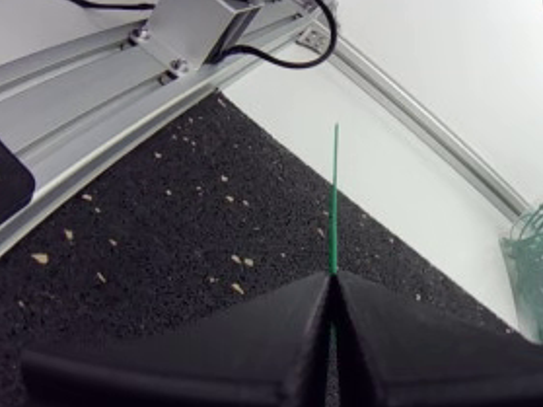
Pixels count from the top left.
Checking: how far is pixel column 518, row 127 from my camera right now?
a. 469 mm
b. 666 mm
b
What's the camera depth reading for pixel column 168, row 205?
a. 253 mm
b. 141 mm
a
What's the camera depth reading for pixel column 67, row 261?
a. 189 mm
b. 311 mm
a
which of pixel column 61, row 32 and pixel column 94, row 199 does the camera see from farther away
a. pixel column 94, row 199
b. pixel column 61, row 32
b
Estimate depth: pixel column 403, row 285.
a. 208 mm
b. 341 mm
b
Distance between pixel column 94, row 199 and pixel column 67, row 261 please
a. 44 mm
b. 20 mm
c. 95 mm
a
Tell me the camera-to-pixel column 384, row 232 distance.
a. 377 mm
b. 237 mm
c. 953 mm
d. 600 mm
a
